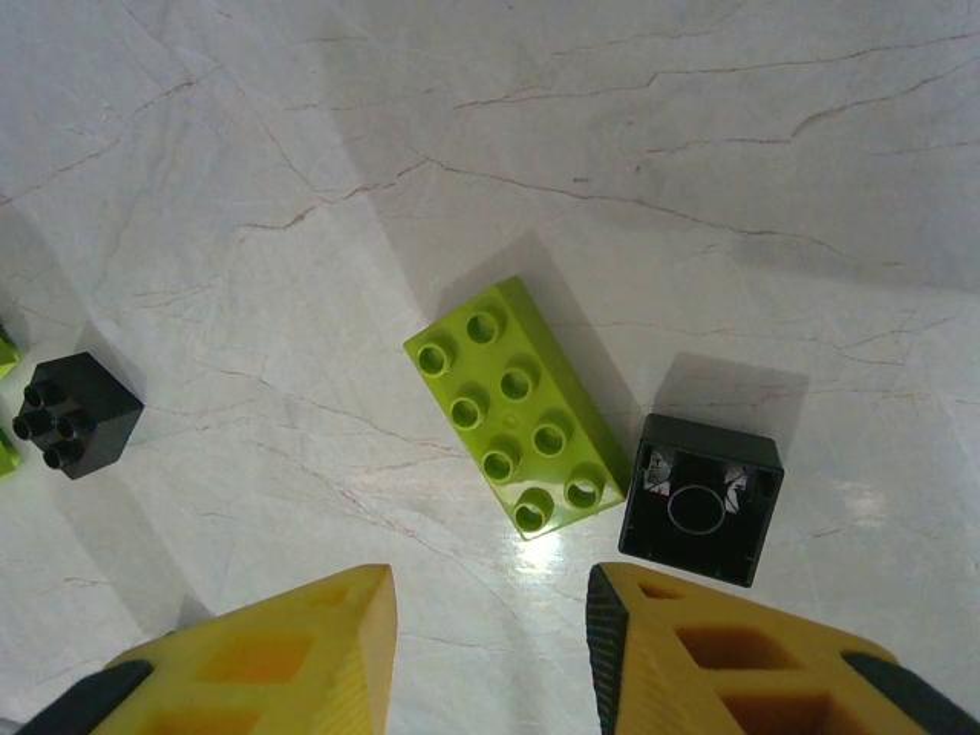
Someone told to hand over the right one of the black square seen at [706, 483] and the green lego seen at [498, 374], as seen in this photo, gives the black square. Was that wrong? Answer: no
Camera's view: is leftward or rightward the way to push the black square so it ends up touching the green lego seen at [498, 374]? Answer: leftward
